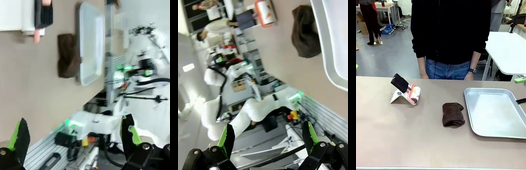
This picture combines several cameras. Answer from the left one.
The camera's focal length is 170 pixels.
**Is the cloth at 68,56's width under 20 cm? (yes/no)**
yes

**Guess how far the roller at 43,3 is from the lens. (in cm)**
26.4 cm

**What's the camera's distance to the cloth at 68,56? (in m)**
0.580 m

